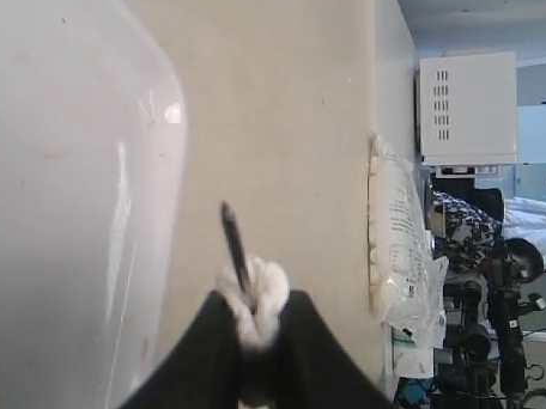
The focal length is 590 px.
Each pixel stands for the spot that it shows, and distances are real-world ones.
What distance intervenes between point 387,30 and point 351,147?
1.367ft

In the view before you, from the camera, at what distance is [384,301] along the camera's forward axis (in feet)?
2.66

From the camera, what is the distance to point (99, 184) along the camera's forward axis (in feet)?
0.74

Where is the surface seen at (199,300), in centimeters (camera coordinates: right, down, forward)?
(-3.8, 5.0, 30.9)

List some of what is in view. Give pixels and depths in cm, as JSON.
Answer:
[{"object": "plastic bag", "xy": [399, 237], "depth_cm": 83.4}]

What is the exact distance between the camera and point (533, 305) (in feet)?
5.06

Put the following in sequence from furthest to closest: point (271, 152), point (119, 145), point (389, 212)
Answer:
point (389, 212)
point (271, 152)
point (119, 145)

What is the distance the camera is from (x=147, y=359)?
0.25 m

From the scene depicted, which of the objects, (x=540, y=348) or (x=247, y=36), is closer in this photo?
(x=247, y=36)

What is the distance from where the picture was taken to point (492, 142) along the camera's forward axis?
1.54 m

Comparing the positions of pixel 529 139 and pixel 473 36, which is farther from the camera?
pixel 529 139

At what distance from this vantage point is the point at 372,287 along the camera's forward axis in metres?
0.82

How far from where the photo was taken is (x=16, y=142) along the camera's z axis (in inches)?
7.24

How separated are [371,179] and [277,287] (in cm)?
76.8

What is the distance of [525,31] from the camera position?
6.147ft

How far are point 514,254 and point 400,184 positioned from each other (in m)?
0.95

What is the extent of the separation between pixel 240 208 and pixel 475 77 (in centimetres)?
133.7

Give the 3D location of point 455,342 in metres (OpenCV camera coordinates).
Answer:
(0.509, 0.385, 1.702)
